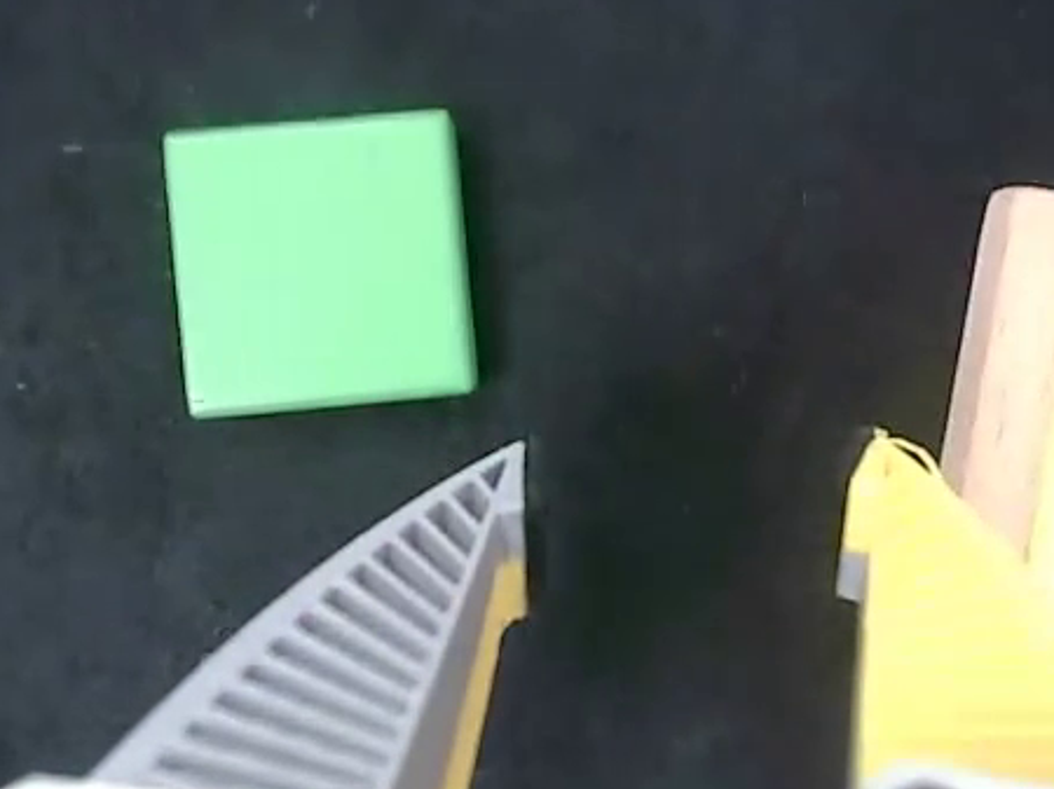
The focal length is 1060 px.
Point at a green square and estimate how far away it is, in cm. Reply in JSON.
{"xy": [319, 261], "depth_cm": 13.1}
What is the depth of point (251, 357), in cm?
13.1
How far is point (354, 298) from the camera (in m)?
0.131
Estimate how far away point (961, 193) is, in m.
0.142
